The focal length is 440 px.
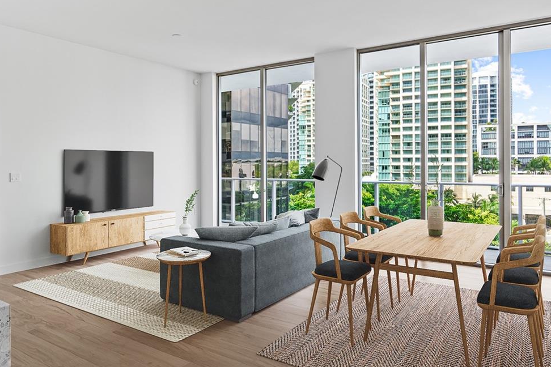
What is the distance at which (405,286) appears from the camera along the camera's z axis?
4471mm

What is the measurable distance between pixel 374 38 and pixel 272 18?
1498 mm

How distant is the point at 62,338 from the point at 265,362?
1524mm

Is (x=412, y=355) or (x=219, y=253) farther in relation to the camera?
(x=219, y=253)

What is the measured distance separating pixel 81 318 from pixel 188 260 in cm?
109

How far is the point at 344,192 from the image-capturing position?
6.09m

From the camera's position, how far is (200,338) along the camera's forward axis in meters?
3.24

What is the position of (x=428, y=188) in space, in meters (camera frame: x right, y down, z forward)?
(1.94, 0.06, 5.65)

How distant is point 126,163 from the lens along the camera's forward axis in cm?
628

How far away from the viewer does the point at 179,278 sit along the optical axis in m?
3.81

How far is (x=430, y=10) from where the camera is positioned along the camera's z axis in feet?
14.5

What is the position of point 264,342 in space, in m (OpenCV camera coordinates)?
(-0.08, 1.13, 3.17)

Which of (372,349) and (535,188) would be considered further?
(535,188)

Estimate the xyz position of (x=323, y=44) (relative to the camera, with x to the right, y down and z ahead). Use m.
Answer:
(0.64, -1.85, 5.75)

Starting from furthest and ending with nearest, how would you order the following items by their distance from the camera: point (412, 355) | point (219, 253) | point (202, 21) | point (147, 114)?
1. point (147, 114)
2. point (202, 21)
3. point (219, 253)
4. point (412, 355)

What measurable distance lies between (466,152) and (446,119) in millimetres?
463

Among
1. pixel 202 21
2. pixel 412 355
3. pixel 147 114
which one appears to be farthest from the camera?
pixel 147 114

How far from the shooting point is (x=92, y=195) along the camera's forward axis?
5.84m

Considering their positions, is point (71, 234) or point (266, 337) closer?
point (266, 337)

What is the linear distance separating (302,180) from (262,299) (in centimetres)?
324

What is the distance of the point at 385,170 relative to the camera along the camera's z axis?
596 centimetres

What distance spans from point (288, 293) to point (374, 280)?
3.96 ft

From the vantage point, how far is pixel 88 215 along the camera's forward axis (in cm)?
569
